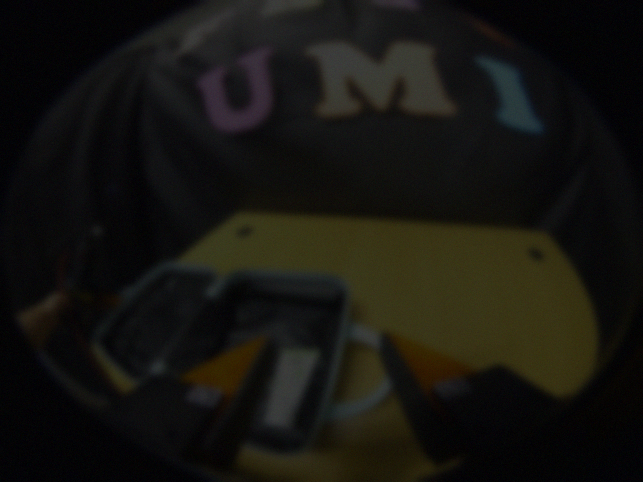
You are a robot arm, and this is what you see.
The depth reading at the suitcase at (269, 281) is 361mm.
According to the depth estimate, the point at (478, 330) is 264mm from the camera.
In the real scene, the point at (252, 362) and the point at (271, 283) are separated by 263mm, point to point.
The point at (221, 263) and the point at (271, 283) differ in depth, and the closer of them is the point at (271, 283).
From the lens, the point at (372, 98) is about 402mm away.
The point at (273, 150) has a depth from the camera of 523mm.
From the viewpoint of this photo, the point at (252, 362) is 102mm away.
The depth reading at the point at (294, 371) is 244mm.
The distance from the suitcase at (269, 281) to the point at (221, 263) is 240mm.
